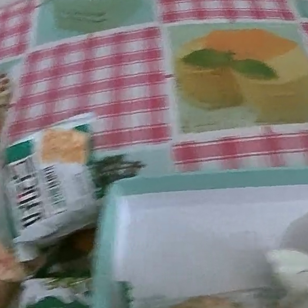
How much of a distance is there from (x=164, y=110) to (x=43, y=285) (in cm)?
13.6

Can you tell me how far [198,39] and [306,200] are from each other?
6.20 inches

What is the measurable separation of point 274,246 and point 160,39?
18.8cm

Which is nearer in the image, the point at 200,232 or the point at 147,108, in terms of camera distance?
the point at 200,232

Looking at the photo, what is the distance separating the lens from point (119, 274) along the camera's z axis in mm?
146

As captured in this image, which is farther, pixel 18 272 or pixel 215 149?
pixel 215 149

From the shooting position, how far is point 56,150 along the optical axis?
0.180 meters

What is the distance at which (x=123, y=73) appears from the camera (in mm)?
245

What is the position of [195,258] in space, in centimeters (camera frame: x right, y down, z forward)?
(2.1, 5.2, 15.6)

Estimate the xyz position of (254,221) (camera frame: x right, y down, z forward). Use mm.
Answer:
(53, 35, 163)

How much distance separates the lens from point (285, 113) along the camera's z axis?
8.13 inches

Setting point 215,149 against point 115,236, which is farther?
point 215,149

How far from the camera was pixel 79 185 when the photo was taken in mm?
166

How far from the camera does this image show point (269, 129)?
0.658 ft

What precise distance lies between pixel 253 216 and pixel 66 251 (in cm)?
10.5

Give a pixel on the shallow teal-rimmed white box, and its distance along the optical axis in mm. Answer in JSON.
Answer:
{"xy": [103, 267], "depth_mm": 136}

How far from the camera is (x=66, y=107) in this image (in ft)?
0.776

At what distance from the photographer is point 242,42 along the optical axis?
249 millimetres
